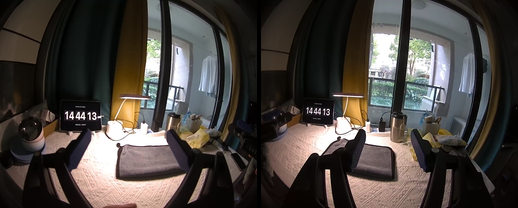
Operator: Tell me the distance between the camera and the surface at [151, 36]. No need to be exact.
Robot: 1780mm
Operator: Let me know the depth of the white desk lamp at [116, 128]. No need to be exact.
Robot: 543mm
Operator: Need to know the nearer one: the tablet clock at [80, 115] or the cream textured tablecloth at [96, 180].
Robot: the cream textured tablecloth
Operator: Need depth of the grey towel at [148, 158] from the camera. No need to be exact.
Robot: 368mm
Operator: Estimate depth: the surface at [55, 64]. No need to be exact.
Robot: 461mm
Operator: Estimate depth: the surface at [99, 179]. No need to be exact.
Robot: 241mm
